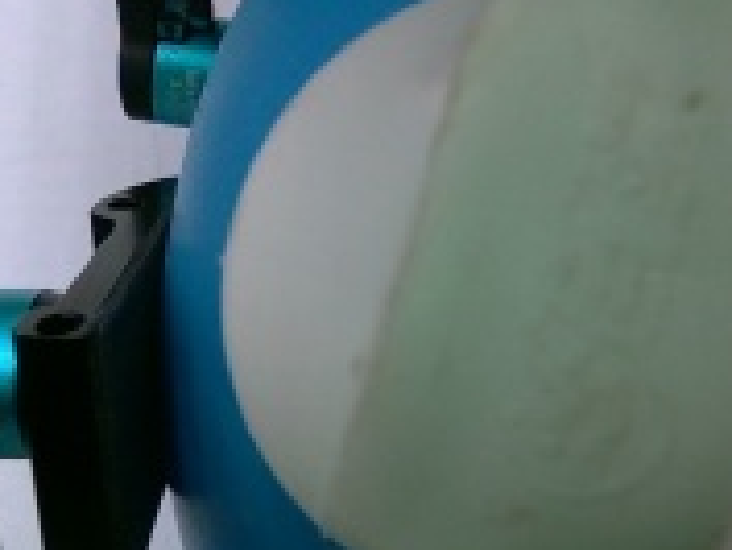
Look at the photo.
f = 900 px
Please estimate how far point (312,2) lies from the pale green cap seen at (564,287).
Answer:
distance from point (312,2) to the pale green cap seen at (564,287) is roughly 3.5 cm
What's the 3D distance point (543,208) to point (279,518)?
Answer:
The distance of point (543,208) from point (279,518) is about 4.2 cm.
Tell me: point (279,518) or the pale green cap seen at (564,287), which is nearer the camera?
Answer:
Of point (279,518) and the pale green cap seen at (564,287), the one in front from the camera's view is the pale green cap seen at (564,287).
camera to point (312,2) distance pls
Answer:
From the lens, point (312,2) is about 7.9 cm away.
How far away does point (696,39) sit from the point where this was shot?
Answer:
The depth of point (696,39) is 6.1 cm.
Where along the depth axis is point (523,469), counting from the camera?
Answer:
Relative to the camera, point (523,469) sits at a depth of 6.7 cm.
